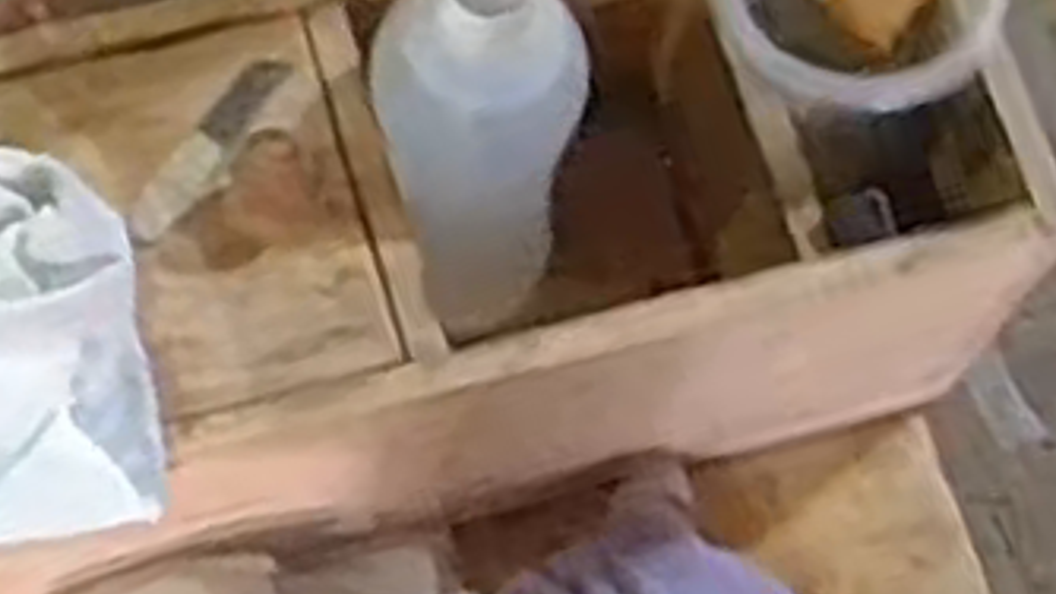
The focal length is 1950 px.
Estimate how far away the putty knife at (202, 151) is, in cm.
77.1
